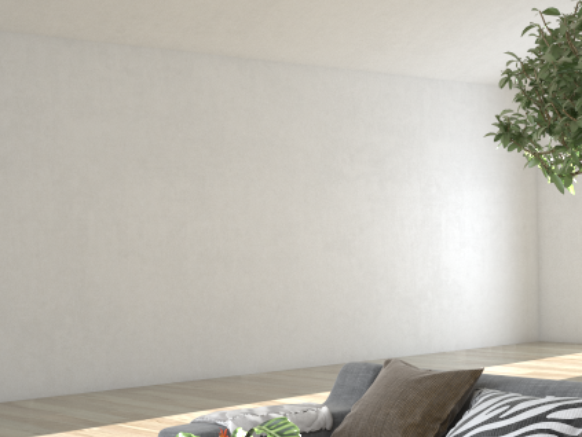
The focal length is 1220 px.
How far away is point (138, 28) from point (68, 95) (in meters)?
0.77

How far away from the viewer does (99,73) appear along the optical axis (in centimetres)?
990

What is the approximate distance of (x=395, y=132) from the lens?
11.9m

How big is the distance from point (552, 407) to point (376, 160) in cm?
825

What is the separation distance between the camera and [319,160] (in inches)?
445

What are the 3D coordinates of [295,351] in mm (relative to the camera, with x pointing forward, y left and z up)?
(11068, -42, -1205)

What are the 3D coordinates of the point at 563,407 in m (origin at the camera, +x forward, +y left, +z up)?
(3.58, -0.81, -0.57)

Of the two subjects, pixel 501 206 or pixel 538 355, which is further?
pixel 501 206

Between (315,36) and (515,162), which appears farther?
(515,162)

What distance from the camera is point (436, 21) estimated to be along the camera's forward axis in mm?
11052

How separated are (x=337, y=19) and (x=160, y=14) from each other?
1643mm

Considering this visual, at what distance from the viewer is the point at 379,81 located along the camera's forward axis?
11.8 meters

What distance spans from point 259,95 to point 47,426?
159 inches

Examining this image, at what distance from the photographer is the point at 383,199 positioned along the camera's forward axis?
38.7 ft

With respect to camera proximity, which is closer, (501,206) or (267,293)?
(267,293)

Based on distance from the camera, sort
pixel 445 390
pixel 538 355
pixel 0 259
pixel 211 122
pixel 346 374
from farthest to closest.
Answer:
pixel 538 355, pixel 211 122, pixel 0 259, pixel 346 374, pixel 445 390

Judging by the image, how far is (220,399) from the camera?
356 inches

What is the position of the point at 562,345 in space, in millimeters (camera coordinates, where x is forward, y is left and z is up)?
(12606, -2846, -1337)

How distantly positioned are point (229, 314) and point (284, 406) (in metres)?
6.32

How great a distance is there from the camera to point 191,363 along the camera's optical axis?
34.0 feet

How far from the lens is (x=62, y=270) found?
9638 millimetres

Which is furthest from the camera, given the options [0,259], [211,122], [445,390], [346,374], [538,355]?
[538,355]

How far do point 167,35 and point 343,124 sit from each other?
7.07ft
